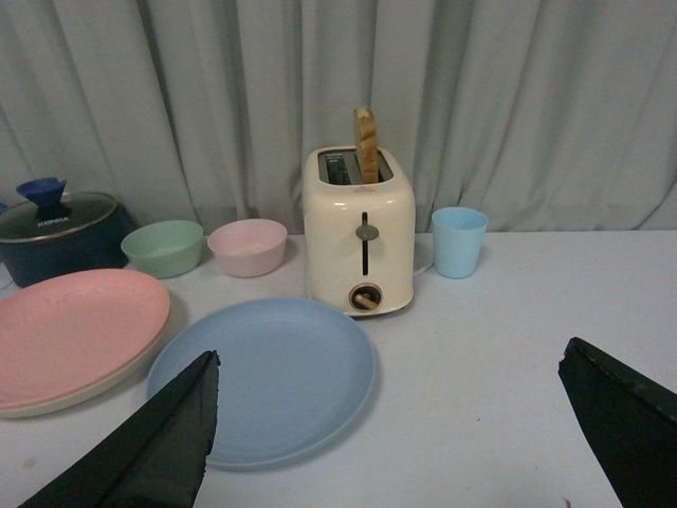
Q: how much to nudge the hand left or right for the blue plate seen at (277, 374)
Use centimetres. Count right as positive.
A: -7.4
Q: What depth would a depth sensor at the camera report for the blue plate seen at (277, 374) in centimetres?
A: 44.4
